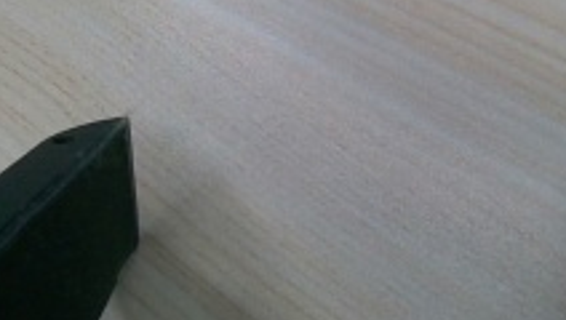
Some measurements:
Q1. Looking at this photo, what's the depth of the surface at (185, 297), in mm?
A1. 100 millimetres

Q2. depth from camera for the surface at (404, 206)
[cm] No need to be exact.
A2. 10 centimetres

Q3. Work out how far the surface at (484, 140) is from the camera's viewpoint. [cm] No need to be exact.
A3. 11 centimetres

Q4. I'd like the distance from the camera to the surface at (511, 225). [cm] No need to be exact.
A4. 10 centimetres

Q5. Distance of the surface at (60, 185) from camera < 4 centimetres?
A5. No

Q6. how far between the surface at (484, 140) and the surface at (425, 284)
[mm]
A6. 29 millimetres

